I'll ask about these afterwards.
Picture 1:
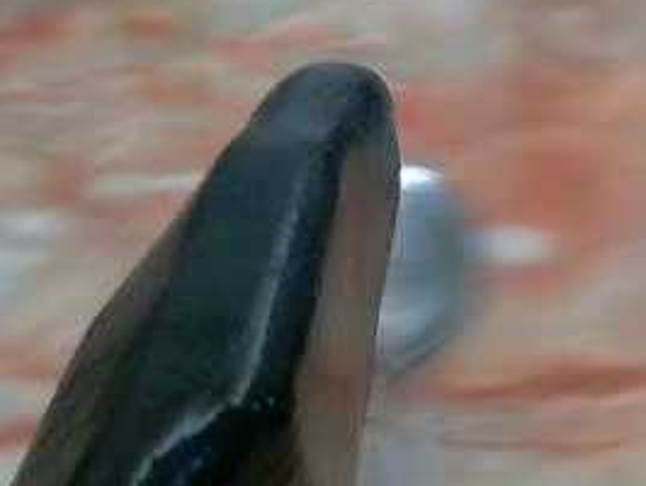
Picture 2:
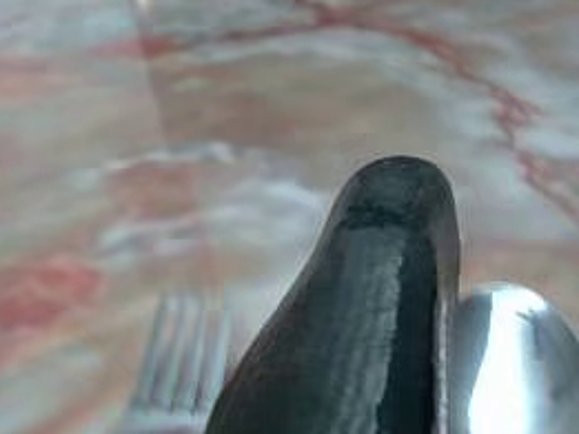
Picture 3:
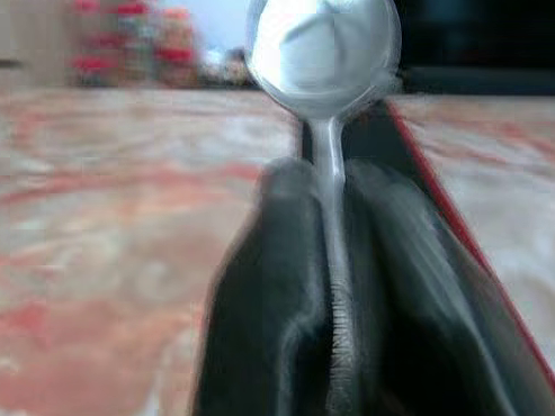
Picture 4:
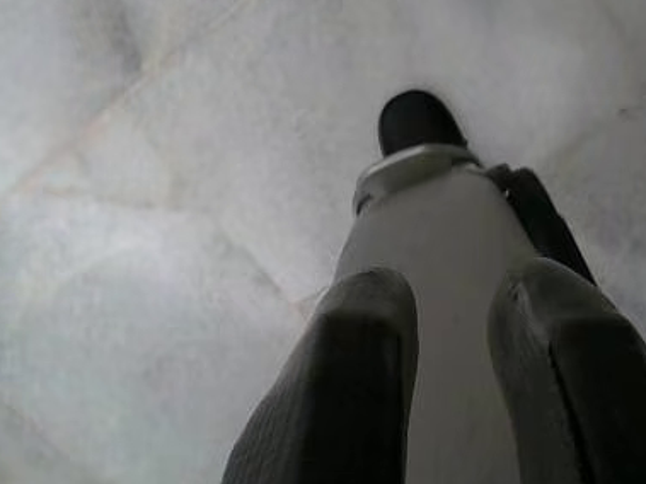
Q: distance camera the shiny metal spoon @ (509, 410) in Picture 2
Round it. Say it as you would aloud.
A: Seventeen centimetres.
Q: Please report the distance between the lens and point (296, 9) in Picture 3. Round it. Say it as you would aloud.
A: Twelve centimetres.
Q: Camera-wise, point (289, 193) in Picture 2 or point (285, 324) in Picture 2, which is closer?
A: Point (285, 324) in Picture 2.
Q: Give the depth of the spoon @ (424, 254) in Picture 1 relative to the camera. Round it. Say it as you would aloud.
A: Twenty-one centimetres.
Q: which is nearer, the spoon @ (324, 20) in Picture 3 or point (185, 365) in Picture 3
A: The spoon @ (324, 20) in Picture 3.
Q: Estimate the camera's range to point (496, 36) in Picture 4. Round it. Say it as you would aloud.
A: Fifty-eight centimetres.
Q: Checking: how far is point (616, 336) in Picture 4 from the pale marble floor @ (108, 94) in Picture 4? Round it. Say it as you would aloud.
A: Sixty-two centimetres.
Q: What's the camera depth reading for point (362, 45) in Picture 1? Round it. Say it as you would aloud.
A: Thirty-four centimetres.
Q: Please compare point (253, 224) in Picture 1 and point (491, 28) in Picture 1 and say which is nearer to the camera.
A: Point (253, 224) in Picture 1.
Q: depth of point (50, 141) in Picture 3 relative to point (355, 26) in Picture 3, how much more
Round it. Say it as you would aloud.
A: Forty-two centimetres.
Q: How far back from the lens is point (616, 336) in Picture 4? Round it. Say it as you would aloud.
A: Seven centimetres.
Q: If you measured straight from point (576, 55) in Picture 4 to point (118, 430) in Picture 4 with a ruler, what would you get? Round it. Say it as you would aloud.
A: Fifty-six centimetres.
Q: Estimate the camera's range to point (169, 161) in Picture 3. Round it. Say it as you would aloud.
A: Forty-nine centimetres.
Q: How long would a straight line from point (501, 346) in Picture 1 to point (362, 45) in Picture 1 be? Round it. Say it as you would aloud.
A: Sixteen centimetres.
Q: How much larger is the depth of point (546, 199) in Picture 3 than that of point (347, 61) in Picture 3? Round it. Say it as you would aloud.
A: Thirty-one centimetres.
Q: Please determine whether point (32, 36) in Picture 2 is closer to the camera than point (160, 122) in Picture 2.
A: No.
